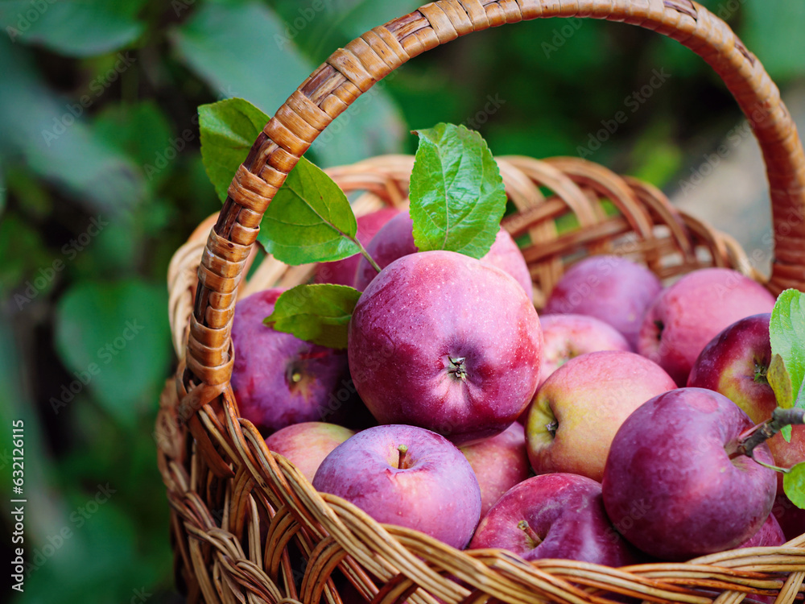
gripper aperture needed for the green leaf at (113, 345)? (in mm) Roughly is fine. Spell it out.
Sixty-two millimetres
What depth would a depth sensor at the camera report for the green leaf at (113, 345)? (in mm) Roughly is fine. Spell it out.
Four hundred eighty-three millimetres
Width across the purple-red apple at (445, 346), please. (in mm) Roughly is fine. Spell it out.
Seventy-five millimetres
